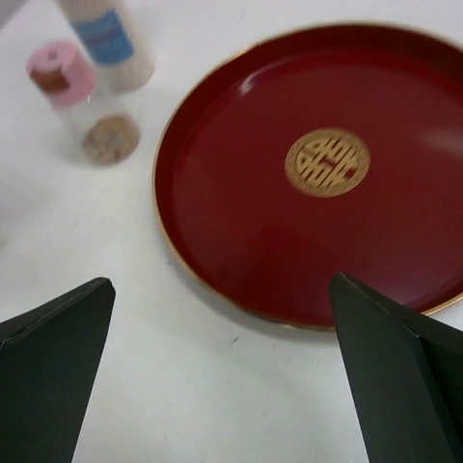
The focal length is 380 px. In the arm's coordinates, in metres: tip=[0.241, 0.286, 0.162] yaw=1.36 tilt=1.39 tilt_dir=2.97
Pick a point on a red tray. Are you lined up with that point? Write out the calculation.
Red tray: at (359, 149)
Spot straight below the gripper: (273, 357)
Offset right in the image ≈ 0.088 m
Offset up in the image ≈ 0.168 m
Image right, in the arm's axes = (cos(yaw), sin(yaw)) = (cos(1.36), sin(1.36)) = (0.209, 0.978)
Image up, in the arm's axes = (-sin(yaw), cos(yaw)) = (-0.978, 0.209)
Move = offset right · image right + offset up · image up = 0.088 · (0.209, 0.978) + 0.168 · (-0.978, 0.209) = (-0.146, 0.121) m
New position = tip + move = (0.241, 0.286) + (-0.146, 0.121) = (0.095, 0.407) m
Distance to move = √((-0.146)² + 0.121²) = 0.190 m
Lined up (within 0.02 m)? 0.190 ≥ 0.02, so no
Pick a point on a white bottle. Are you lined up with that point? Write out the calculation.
White bottle: at (101, 23)
Spot straight below the gripper: (273, 357)
Offset right in the image ≈ -0.133 m
Offset up in the image ≈ 0.301 m
Image right, in the arm's axes = (cos(yaw), sin(yaw)) = (cos(1.36), sin(1.36)) = (0.209, 0.978)
Image up, in the arm's axes = (-sin(yaw), cos(yaw)) = (-0.978, 0.209)
Move = offset right · image right + offset up · image up = -0.133 · (0.209, 0.978) + 0.301 · (-0.978, 0.209) = (-0.322, -0.067) m
New position = tip + move = (0.241, 0.286) + (-0.322, -0.067) = (-0.081, 0.219) m
Distance to move = √((-0.322)² + (-0.067)²) = 0.329 m
Lined up (within 0.02 m)? 0.329 ≥ 0.02, so no
